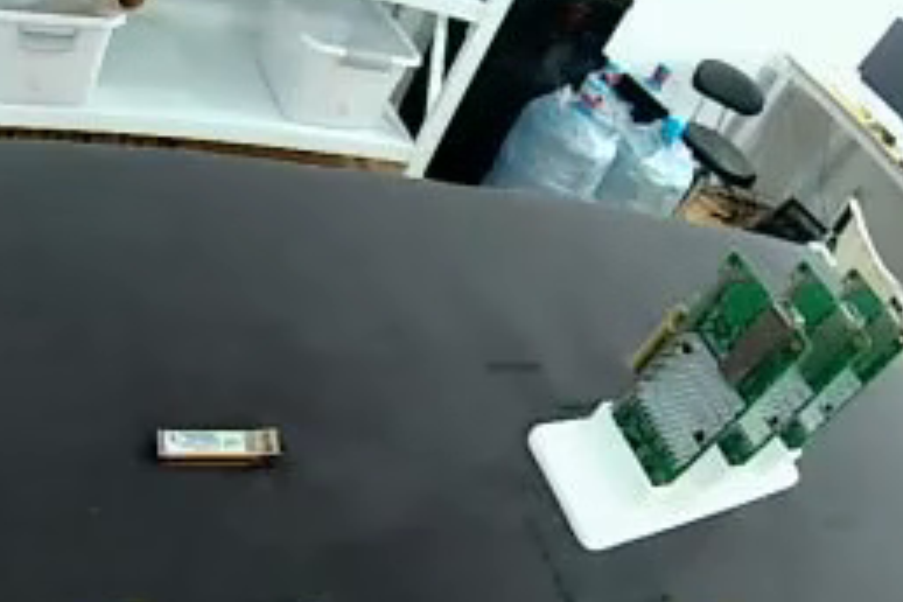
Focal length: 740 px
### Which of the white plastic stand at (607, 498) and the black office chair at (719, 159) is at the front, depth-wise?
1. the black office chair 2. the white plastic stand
2

